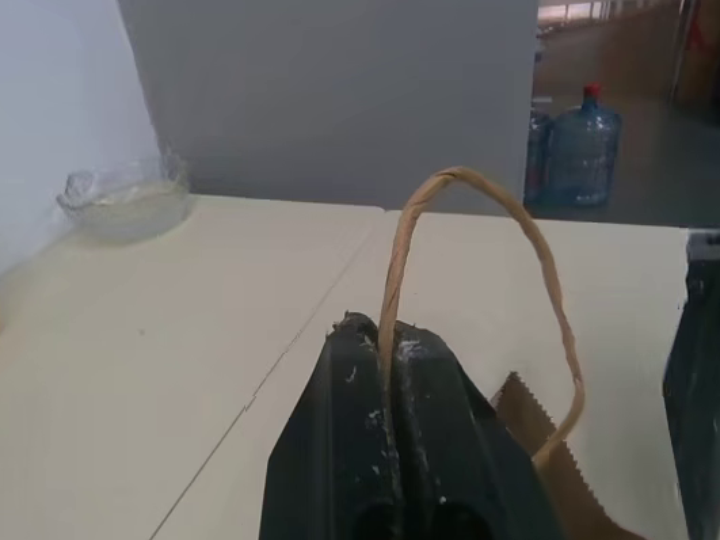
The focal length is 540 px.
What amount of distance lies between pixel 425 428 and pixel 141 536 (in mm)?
319

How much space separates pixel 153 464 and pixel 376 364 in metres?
0.341

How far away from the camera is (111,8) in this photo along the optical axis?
0.732m

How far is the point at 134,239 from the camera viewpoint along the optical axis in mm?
667

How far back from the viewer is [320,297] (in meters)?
0.516

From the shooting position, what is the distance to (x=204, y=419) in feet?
1.284

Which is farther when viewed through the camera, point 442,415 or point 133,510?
point 133,510

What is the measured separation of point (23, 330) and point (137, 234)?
0.614ft

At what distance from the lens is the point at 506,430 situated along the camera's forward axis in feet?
0.219

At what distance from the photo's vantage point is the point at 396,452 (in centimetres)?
6.2

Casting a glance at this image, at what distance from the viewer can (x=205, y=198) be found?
2.518ft

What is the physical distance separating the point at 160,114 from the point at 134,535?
2.177ft

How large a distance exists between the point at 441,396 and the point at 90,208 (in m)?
0.658

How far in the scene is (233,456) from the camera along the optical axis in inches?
14.15

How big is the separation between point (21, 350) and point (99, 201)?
0.943ft

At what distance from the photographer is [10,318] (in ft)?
1.791

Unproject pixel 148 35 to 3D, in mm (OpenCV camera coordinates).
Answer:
(-299, -331, 748)

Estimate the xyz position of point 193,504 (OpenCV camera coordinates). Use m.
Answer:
(-0.106, 0.149, 0.329)

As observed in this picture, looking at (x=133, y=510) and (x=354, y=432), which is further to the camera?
(x=133, y=510)

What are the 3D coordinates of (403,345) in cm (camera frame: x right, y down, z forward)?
(0.6, 1.1, 7.8)
